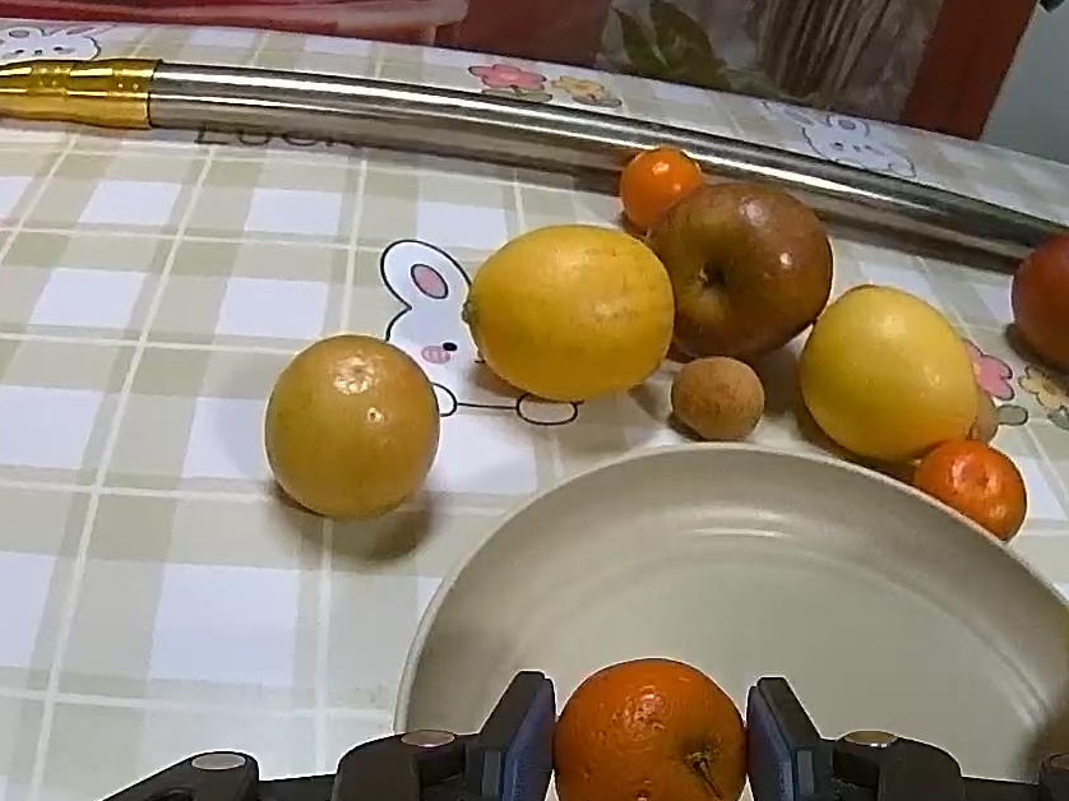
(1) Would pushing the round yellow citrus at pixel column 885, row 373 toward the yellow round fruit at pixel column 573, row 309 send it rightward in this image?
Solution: no
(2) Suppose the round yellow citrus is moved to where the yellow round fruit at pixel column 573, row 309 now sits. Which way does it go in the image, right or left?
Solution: left
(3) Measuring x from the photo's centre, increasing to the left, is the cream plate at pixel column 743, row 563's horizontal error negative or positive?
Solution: negative
